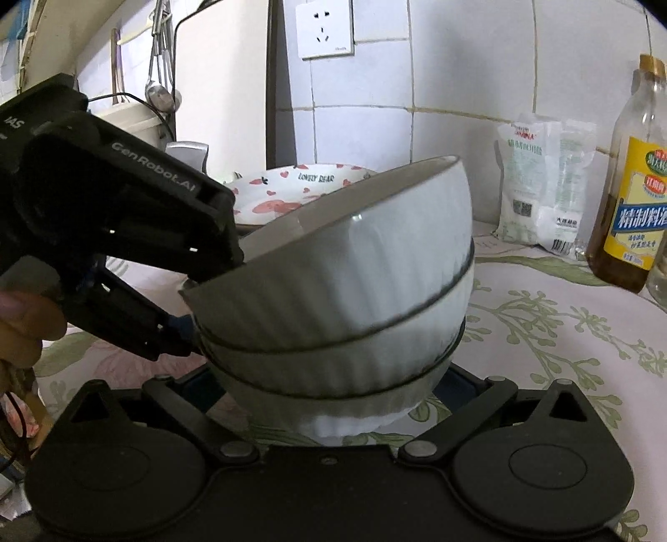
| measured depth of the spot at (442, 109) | 31.5 centimeters |
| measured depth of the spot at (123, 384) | 18.0 centimeters |
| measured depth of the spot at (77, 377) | 18.1 centimeters |
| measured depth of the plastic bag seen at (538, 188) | 25.9 centimeters |
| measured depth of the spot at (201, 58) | 41.5 centimeters |
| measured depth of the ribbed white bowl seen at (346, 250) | 6.4 centimeters |
